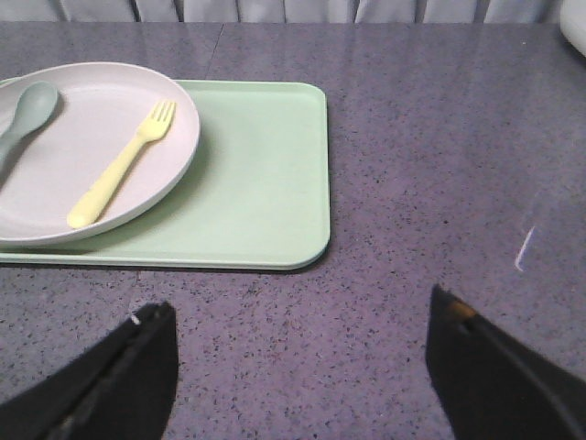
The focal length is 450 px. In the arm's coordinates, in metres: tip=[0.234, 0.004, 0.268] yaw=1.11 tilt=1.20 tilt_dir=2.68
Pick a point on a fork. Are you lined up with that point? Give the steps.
Fork: at (86, 211)
Spot straight below the gripper: below the image
Error right in the image: about -0.176 m
Error up in the image: about 0.212 m
Image right, in the arm's axes = (cos(yaw), sin(yaw)) = (cos(1.11), sin(1.11)) = (0.445, 0.896)
Image up, in the arm's axes = (-sin(yaw), cos(yaw)) = (-0.896, 0.445)
Move = error right * image right + error up * image up = -0.176 * (0.445, 0.896) + 0.212 * (-0.896, 0.445) = (-0.268, -0.063) m
Target = tip + move = (0.234, 0.004) + (-0.268, -0.063) = (-0.034, -0.059) m
Distance to move = sqrt((-0.268)^2 + (-0.063)^2) = 0.275 m
Lined up (within 0.02 m)? 0.275 >= 0.02, so no
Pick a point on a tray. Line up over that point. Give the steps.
Tray: at (249, 205)
Spot straight below the gripper: below the image
Error right in the image: about -0.044 m
Error up in the image: about 0.218 m
Image right, in the arm's axes = (cos(yaw), sin(yaw)) = (cos(1.11), sin(1.11)) = (0.445, 0.896)
Image up, in the arm's axes = (-sin(yaw), cos(yaw)) = (-0.896, 0.445)
Move = error right * image right + error up * image up = -0.044 * (0.445, 0.896) + 0.218 * (-0.896, 0.445) = (-0.215, 0.058) m
Target = tip + move = (0.234, 0.004) + (-0.215, 0.058) = (0.019, 0.062) m
Distance to move = sqrt((-0.215)^2 + 0.058^2) = 0.223 m
Lined up before the move (within 0.02 m)? 0.223 >= 0.02, so no
